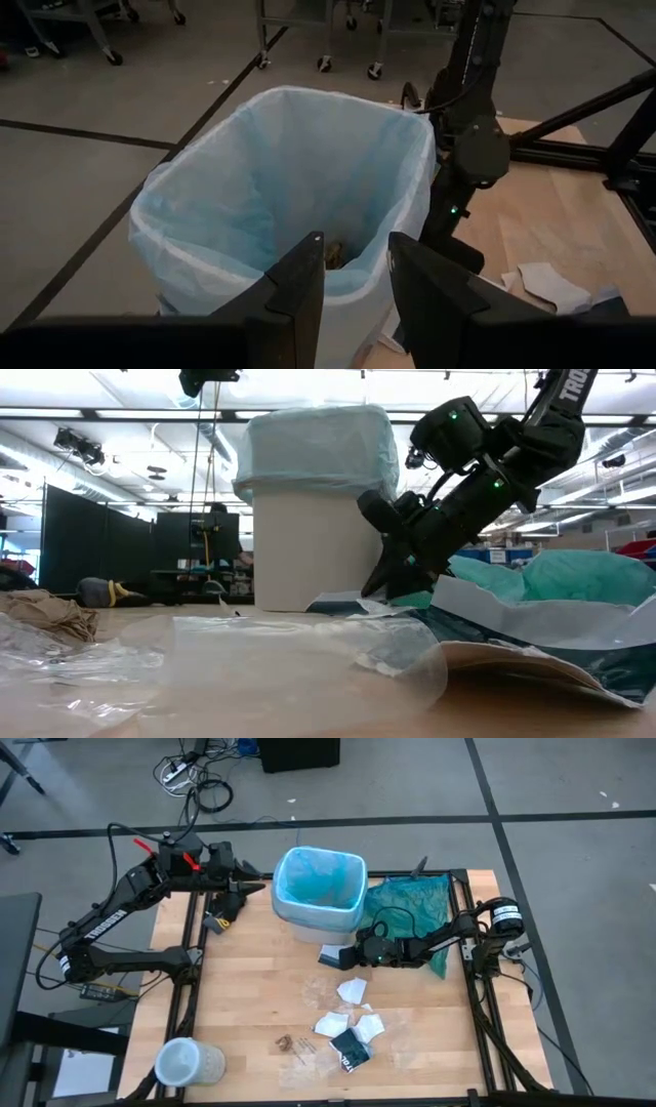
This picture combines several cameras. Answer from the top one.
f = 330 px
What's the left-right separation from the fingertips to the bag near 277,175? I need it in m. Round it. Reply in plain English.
The left-right offset of the bag near 277,175 with respect to the end effector is 0.07 m left.
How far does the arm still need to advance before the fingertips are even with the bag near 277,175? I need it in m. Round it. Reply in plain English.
Along the gripper's pointing direction, the bag near 277,175 lies ahead of the fingertips by 0.25 m.
